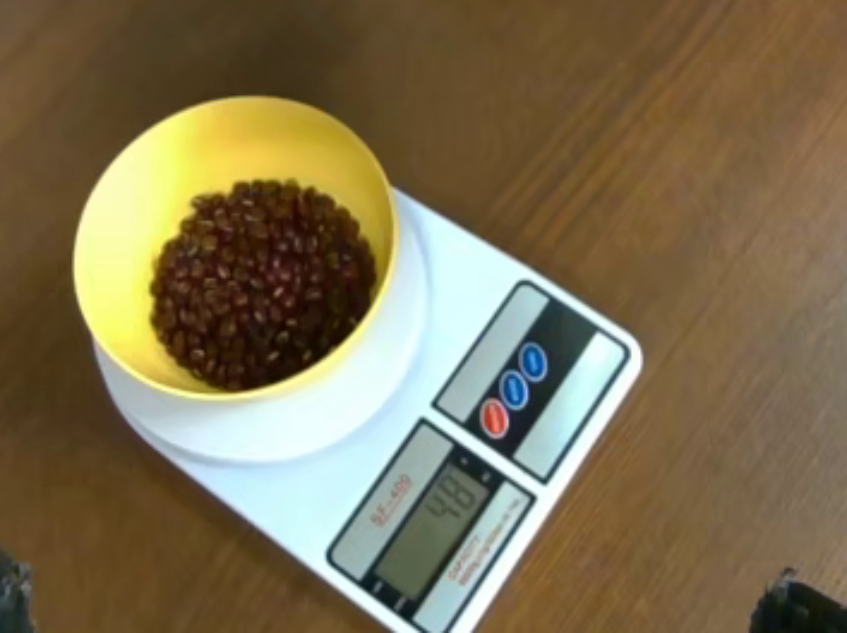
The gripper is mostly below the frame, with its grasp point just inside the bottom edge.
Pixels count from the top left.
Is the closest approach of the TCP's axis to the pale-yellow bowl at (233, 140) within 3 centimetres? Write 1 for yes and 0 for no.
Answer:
0
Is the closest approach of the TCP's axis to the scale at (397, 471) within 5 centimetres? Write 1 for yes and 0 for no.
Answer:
0
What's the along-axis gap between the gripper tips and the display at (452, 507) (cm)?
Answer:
about 17.8 centimetres
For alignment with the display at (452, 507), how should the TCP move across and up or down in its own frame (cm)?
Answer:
2.0 centimetres right, then 12.2 centimetres down
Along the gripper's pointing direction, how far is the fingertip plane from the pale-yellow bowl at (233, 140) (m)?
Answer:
about 0.247 metres
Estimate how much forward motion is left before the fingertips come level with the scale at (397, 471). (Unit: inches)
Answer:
about 7.3 inches
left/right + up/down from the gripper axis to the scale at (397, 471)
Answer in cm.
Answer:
0.2 centimetres left, then 11.1 centimetres down
